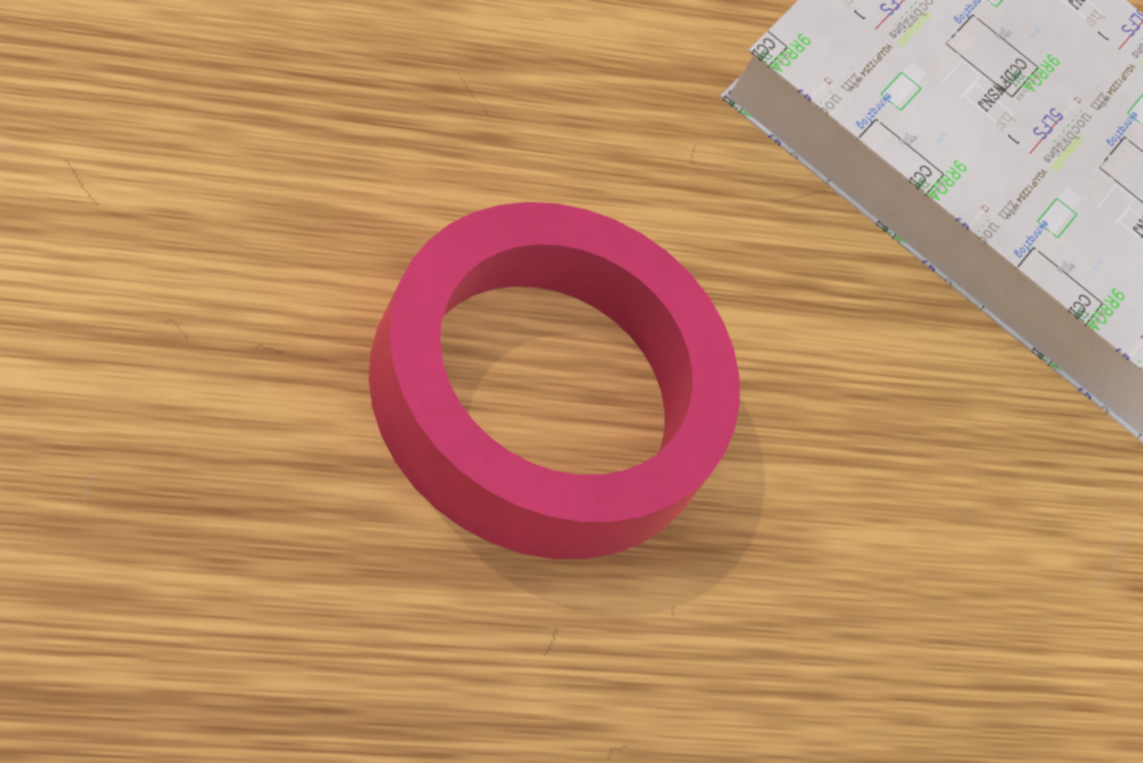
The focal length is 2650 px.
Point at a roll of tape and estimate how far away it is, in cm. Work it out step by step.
Position in the image: (504, 479)
Endpoints: (391, 300), (717, 463)
Size in pixels = √((717 − 391)² + (463 − 300)²) = 364 px
True size ≈ 10.4 cm
Distance = focal length × true size ÷ size in pixels = 2650 × 10.4 ÷ 364 = 75.7 cm
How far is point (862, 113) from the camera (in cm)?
83.7
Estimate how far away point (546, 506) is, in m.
0.731
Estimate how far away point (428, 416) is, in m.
0.733
